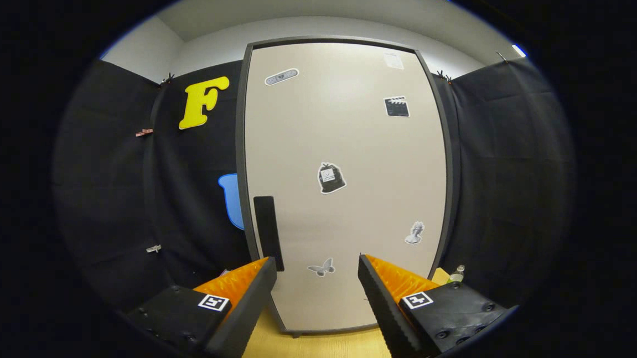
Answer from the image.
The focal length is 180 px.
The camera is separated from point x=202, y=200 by 28.7 inches.
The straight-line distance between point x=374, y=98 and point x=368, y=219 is 9.0 inches.
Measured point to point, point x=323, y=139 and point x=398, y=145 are 4.7 inches apart.
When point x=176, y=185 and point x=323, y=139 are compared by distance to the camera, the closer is point x=323, y=139.
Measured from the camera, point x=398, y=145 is 10.4 inches away.
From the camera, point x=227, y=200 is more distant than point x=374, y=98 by 17.5 inches.
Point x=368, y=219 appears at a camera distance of 10.7 inches.
